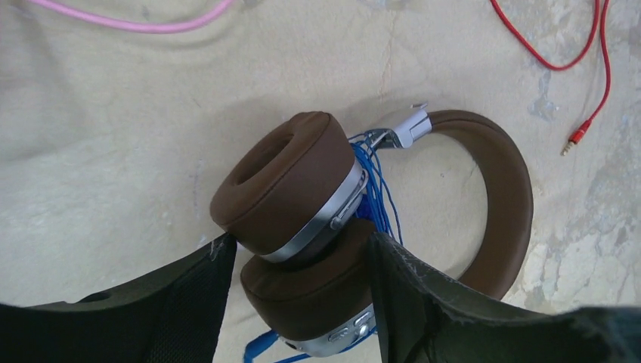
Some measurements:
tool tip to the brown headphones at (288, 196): 1in
